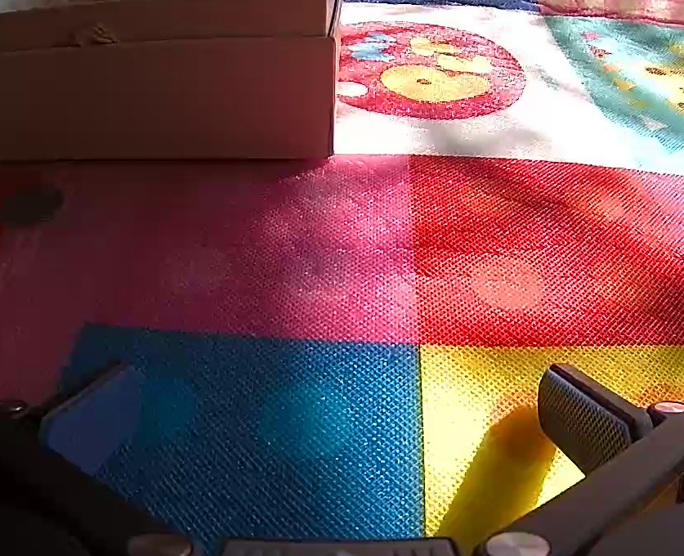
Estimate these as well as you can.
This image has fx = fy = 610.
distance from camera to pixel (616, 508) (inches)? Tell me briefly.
The estimated depth of pixel (616, 508) from the camera is 2.6 inches.

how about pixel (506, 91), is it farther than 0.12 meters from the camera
yes

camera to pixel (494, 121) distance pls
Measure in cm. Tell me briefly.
The camera sees pixel (494, 121) at a depth of 26.1 centimeters.

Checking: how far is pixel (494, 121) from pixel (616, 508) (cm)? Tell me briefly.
The distance from pixel (494, 121) to pixel (616, 508) is 22.1 centimeters.

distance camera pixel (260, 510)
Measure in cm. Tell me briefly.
In this image, the depth of pixel (260, 510) is roughly 13.3 centimeters.

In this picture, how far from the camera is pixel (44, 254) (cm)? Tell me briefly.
From the lens, pixel (44, 254) is about 19.4 centimeters away.

